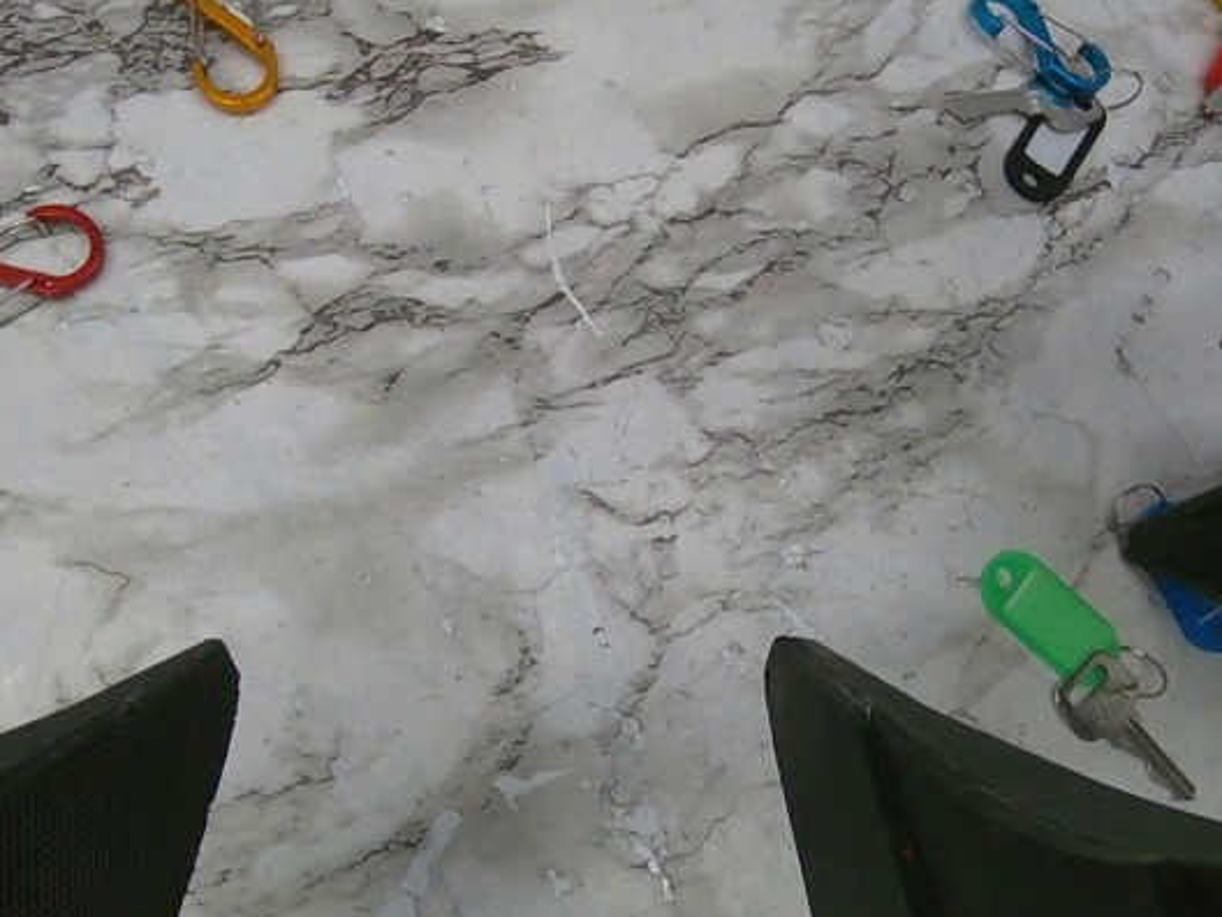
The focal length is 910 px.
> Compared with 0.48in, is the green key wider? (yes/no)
Yes
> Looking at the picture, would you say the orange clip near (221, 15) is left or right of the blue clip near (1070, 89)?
Left
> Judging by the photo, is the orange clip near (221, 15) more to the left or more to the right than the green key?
Left
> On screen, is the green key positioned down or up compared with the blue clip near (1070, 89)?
Down
